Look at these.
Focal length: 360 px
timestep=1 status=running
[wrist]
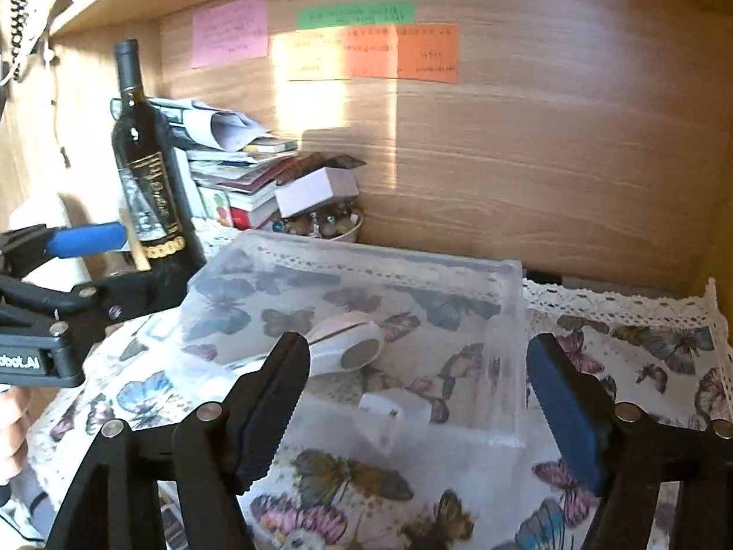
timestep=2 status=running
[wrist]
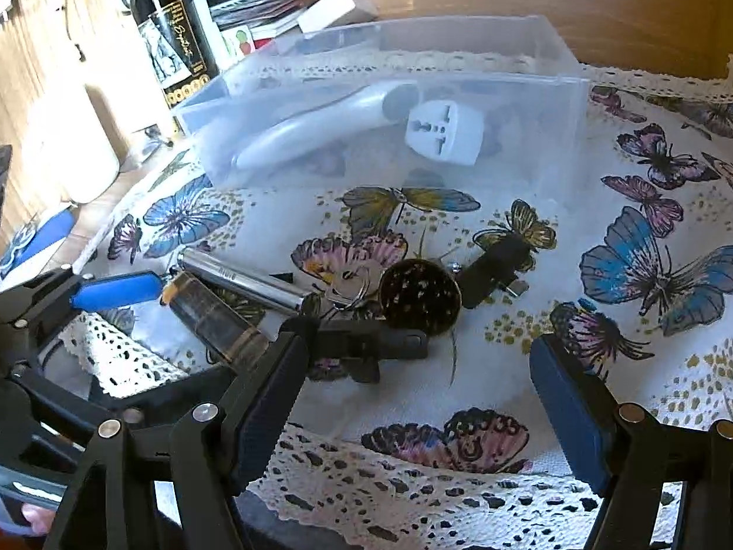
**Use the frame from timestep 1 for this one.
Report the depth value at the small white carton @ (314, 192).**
37.2 centimetres

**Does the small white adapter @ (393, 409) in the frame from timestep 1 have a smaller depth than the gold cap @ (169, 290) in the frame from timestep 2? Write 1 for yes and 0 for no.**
0

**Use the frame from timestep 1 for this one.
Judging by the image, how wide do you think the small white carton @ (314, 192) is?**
3.8 centimetres

